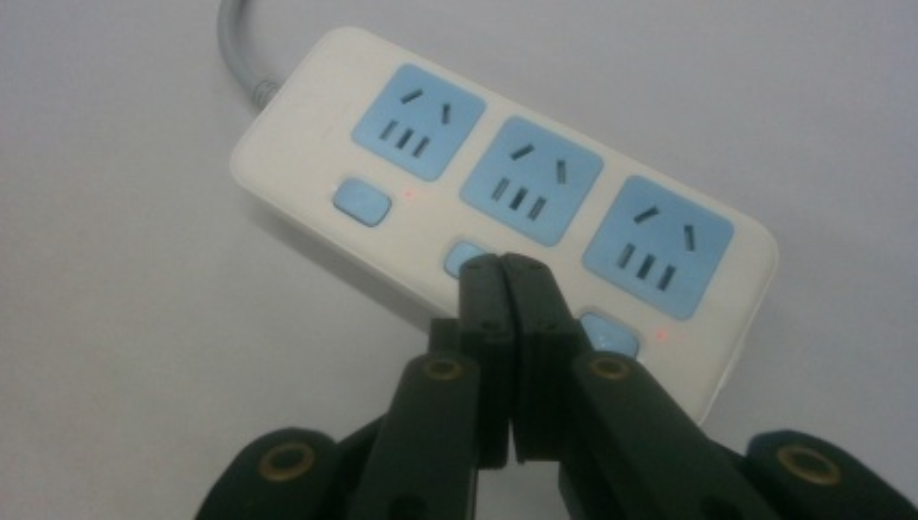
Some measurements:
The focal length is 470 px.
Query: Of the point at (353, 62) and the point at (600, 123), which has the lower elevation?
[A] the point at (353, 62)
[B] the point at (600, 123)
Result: B
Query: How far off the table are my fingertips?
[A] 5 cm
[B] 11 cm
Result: A
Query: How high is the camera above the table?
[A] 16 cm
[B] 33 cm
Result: A
